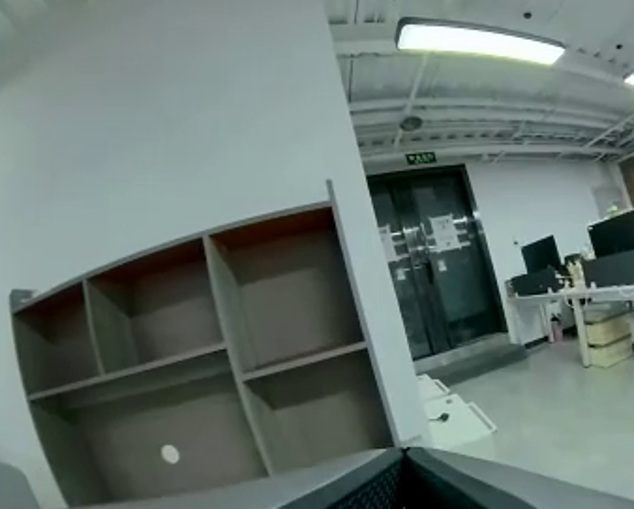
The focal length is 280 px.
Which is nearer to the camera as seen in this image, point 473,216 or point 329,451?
point 329,451

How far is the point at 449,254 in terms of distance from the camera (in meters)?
3.271

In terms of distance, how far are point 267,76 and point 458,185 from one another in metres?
3.335

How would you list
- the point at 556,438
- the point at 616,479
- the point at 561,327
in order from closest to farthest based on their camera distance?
1. the point at 616,479
2. the point at 556,438
3. the point at 561,327

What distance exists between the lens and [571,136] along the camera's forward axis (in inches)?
114.19

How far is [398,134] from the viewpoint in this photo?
2.799m

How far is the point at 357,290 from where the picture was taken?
1.676 feet

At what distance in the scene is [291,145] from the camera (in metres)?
0.720

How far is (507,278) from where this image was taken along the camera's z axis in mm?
3059

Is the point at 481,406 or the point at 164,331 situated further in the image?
the point at 481,406

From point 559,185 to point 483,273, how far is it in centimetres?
200.0

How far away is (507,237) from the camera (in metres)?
3.171

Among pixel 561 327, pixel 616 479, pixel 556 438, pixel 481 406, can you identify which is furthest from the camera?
pixel 561 327

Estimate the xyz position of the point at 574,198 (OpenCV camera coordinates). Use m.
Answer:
(3.769, -1.063, 3.183)

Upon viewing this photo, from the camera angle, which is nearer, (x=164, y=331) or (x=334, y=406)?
(x=334, y=406)

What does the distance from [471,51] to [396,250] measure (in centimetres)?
229.1

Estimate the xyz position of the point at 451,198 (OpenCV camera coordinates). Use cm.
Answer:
(167.9, -78.4, 341.0)

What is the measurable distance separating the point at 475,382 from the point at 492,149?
2897 mm

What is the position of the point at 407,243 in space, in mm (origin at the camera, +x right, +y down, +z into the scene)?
(1087, -159, 3356)

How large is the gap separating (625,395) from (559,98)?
315.4 centimetres

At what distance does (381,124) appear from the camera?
2.737 m

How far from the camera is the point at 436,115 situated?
8.112 ft

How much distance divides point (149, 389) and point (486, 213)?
379.3 cm
